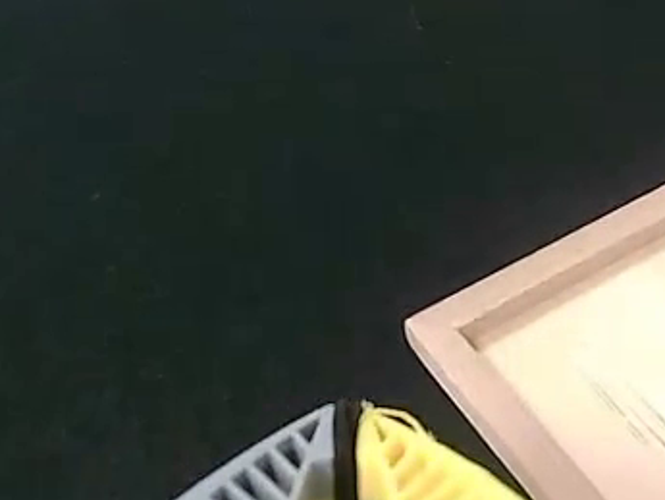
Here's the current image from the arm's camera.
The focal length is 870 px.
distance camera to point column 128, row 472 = 0.22 m
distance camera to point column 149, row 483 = 0.21 m
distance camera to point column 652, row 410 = 0.20 m
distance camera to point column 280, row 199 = 0.26 m
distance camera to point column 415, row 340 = 0.22 m
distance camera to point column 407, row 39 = 0.30 m
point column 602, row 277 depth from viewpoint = 0.22 m
